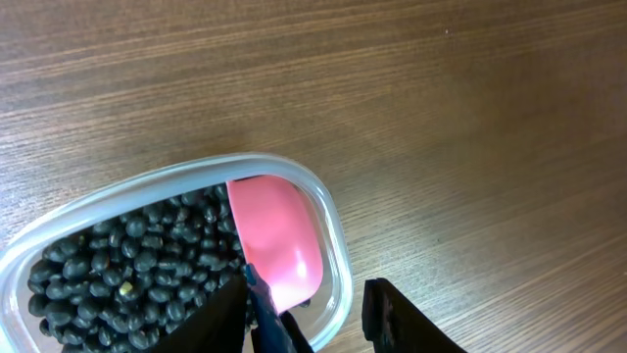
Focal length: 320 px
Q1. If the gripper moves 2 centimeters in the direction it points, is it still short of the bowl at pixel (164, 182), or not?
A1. Yes

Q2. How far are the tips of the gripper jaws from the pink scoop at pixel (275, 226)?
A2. 2.6 inches

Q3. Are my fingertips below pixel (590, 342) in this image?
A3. No

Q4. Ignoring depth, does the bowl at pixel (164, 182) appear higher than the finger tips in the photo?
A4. Yes

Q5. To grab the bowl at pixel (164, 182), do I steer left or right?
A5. Left

